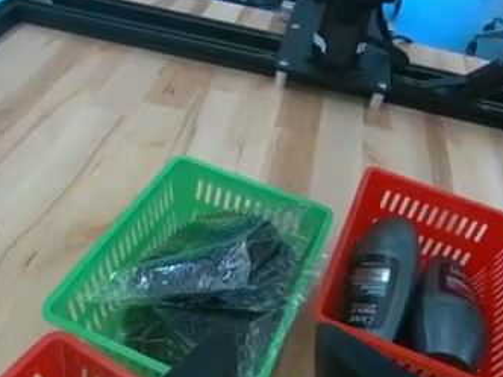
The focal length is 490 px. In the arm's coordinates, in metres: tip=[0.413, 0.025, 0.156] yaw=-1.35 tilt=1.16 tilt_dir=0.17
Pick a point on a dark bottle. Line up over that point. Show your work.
Dark bottle: at (384, 261)
Going straight down, the gripper lands: below the picture
Error right in the picture ≈ 0.094 m
Error up in the picture ≈ 0.156 m
Picture right, in the arm's axes = (cos(yaw), sin(yaw)) = (cos(-1.35), sin(-1.35)) = (0.219, -0.976)
Picture up, in the arm's axes = (-sin(yaw), cos(yaw)) = (0.976, 0.219)
Move = error right * picture right + error up * picture up = 0.094 * (0.219, -0.976) + 0.156 * (0.976, 0.219) = (0.173, -0.058) m
Target = tip + move = (0.413, 0.025) + (0.173, -0.058) = (0.586, -0.033) m
Distance to move = sqrt(0.173^2 + (-0.058)^2) = 0.182 m
Lined up to begin with (within 0.02 m)? 0.182 >= 0.02, so no
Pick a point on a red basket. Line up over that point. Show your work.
Red basket: at (468, 232)
Going straight down, the gripper lands: below the picture
Error right in the picture ≈ 0.169 m
Error up in the picture ≈ 0.202 m
Picture right, in the arm's axes = (cos(yaw), sin(yaw)) = (cos(-1.35), sin(-1.35)) = (0.219, -0.976)
Picture up, in the arm's axes = (-sin(yaw), cos(yaw)) = (0.976, 0.219)
Move = error right * picture right + error up * picture up = 0.169 * (0.219, -0.976) + 0.202 * (0.976, 0.219) = (0.234, -0.121) m
Target = tip + move = (0.413, 0.025) + (0.234, -0.121) = (0.647, -0.096) m
Distance to move = sqrt(0.234^2 + (-0.121)^2) = 0.263 m
Lined up to begin with (within 0.02 m)? 0.263 >= 0.02, so no
